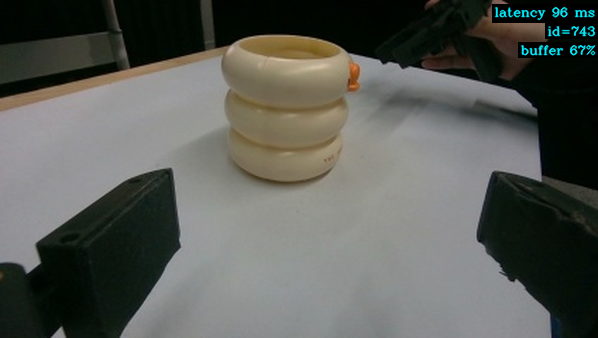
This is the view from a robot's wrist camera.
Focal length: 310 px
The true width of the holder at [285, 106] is 10cm.
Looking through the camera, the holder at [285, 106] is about 21cm away.
